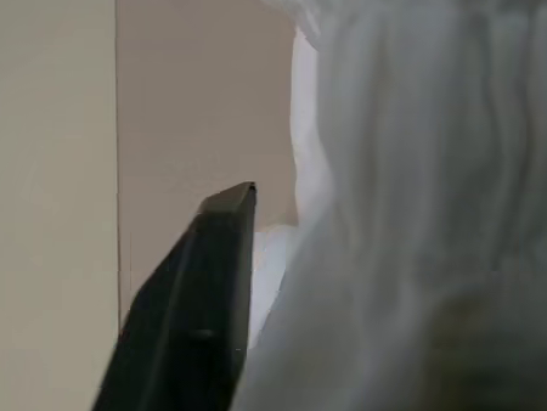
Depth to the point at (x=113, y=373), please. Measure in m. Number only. 0.067
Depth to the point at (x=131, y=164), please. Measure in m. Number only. 0.350
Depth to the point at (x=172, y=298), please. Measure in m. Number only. 0.070
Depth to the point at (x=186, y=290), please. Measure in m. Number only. 0.071
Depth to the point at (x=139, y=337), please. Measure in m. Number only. 0.068
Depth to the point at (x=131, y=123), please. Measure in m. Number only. 0.370
